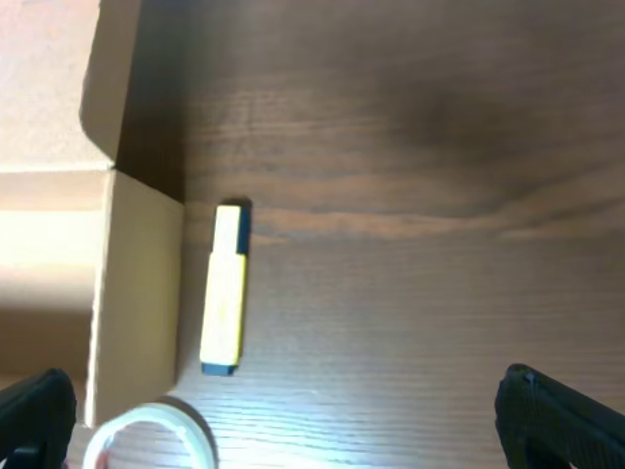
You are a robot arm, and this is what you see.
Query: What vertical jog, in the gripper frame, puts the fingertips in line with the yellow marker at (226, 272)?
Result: 7.4 cm down
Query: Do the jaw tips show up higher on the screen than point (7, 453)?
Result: yes
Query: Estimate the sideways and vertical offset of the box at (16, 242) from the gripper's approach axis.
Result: 21.2 cm left, 7.4 cm down
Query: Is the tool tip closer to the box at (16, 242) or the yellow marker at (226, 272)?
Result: yellow marker
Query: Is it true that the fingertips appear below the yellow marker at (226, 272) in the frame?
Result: yes
